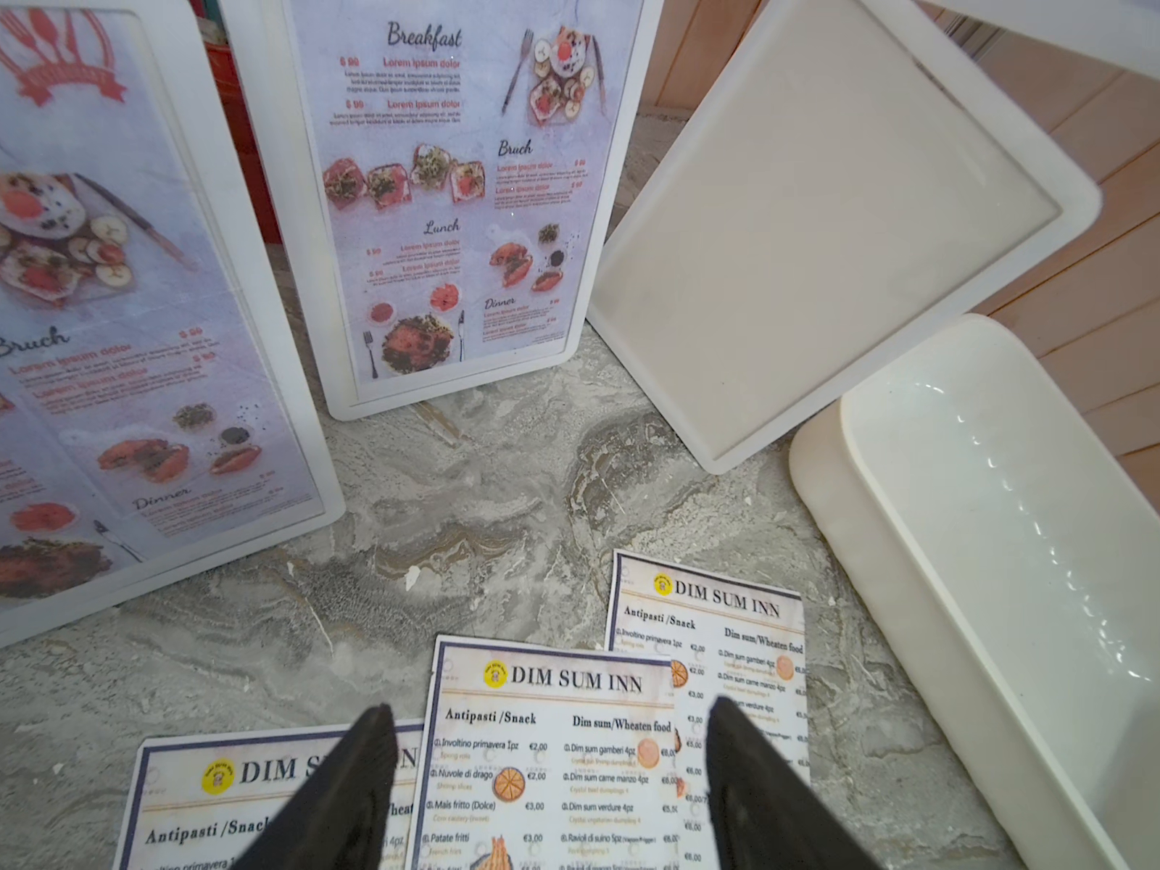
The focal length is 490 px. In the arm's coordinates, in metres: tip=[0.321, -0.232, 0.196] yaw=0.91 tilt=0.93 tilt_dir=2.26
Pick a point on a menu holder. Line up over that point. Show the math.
Menu holder: at (443, 122)
Going straight down, the gripper lands at: (452, 699)
Error right in the picture ≈ -0.036 m
Error up in the picture ≈ 0.199 m
Picture right, in the arm's axes = (cos(yaw), sin(yaw)) = (cos(0.91), sin(0.91)) = (0.614, 0.790)
Picture up, in the arm's axes = (-sin(yaw), cos(yaw)) = (-0.790, 0.614)
Move = error right × picture right + error up × picture up = -0.036 × (0.614, 0.790) + 0.199 × (-0.790, 0.614) = (-0.179, 0.094) m
Target = tip + move = (0.321, -0.232) + (-0.179, 0.094) = (0.142, -0.138) m
Length of the move = √((-0.179)² + 0.094²) = 0.202 m
Lined up to begin with (within 0.02 m)? 0.202 ≥ 0.02, so no
